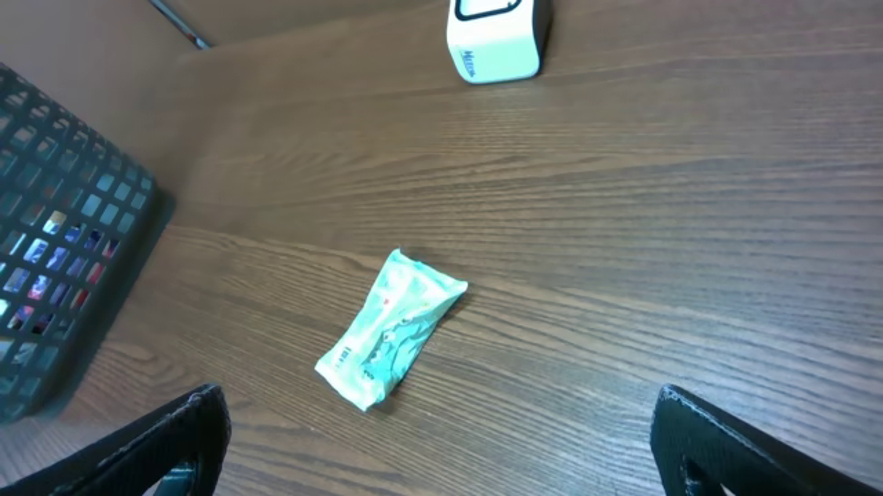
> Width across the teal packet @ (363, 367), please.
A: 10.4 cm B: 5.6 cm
B
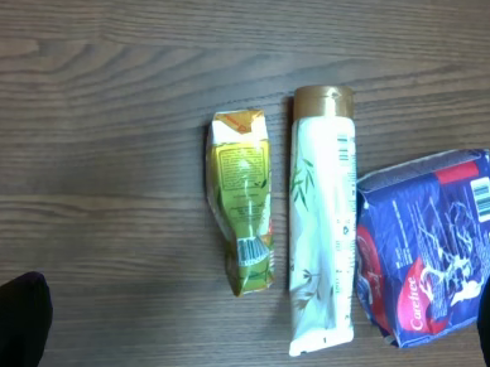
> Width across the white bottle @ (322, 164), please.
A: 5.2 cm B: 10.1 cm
A
